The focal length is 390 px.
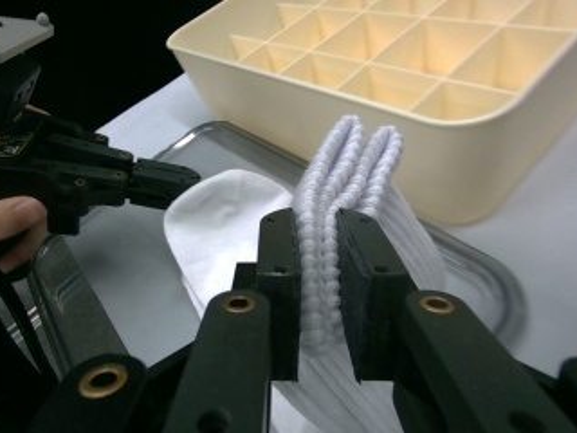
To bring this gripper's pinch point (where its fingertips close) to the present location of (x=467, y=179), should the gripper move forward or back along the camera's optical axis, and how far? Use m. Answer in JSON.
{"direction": "forward", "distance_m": 0.073}

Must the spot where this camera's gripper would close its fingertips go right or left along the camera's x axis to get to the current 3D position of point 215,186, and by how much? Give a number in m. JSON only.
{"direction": "left", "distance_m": 0.050}

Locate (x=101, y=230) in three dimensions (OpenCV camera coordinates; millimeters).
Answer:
(-150, 11, 312)

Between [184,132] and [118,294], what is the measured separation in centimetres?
17.9

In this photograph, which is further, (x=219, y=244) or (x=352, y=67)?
(x=352, y=67)

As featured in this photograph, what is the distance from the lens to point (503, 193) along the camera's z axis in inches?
8.34

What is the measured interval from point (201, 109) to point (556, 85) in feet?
1.014

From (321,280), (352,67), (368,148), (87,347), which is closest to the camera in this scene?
(321,280)

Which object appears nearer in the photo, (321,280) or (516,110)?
(321,280)

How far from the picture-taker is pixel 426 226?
22.0cm

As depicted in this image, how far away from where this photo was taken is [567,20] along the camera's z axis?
10.61 inches

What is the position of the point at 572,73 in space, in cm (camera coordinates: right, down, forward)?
(13.7, -6.9, 18.9)

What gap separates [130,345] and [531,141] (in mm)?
245

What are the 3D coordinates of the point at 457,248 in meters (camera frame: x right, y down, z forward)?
(0.088, 0.016, 0.206)

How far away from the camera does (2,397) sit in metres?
0.382

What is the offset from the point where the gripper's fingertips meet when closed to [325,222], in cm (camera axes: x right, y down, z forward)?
(0.4, -0.5, 0.2)

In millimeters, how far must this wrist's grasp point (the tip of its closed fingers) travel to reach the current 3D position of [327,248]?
7

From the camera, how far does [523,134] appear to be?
18.3 cm

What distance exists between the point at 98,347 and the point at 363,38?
305mm

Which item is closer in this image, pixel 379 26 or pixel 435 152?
pixel 435 152

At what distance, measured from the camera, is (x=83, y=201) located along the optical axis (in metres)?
0.207

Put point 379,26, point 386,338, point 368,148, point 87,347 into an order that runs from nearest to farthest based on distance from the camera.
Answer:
point 386,338 → point 368,148 → point 87,347 → point 379,26

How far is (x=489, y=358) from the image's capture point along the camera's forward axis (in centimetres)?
5.6

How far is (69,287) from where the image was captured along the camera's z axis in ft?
0.912

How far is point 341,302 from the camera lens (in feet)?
0.313

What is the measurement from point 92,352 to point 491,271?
0.746 feet

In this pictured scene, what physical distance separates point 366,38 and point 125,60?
1.627ft
